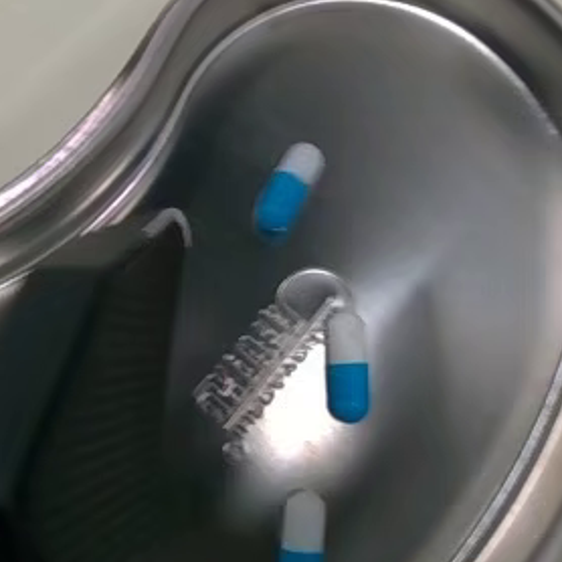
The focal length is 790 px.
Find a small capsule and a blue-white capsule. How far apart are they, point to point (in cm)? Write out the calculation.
Small capsule: at (282, 201), depth ≈ 15.8 cm
Blue-white capsule: at (344, 334), depth ≈ 15.9 cm
Offset in the image plane ≈ 3.0 cm
Depth offset = 15.9 - 15.8 = 0.1 cm
Total distance = sqrt(offset in the image plane^2 + depth offset^2) = sqrt(3.0^2 + 0.1^2) = 3.0 cm
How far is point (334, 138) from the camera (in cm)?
16.8
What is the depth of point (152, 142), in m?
0.154
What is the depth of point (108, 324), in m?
0.071
